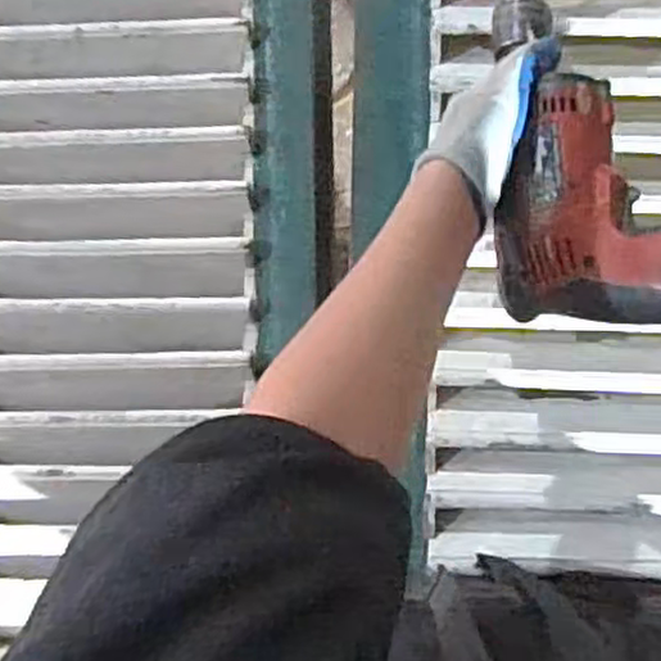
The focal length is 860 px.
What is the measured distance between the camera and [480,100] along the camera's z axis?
477mm

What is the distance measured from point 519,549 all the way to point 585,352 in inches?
5.68

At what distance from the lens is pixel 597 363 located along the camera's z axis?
589 mm

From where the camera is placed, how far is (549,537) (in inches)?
23.55

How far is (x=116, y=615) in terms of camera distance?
27.2cm

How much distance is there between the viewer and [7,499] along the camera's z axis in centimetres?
67.7

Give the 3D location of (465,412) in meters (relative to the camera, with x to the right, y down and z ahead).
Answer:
(0.097, 0.056, 0.603)

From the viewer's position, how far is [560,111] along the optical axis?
0.49 meters

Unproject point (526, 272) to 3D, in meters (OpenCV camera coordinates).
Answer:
(0.117, -0.035, 0.498)

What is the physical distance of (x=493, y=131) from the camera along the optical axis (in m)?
0.46

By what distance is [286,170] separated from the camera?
633mm

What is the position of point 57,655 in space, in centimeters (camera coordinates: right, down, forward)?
(-7.6, 9.1, 26.7)

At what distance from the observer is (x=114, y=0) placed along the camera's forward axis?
25.61 inches
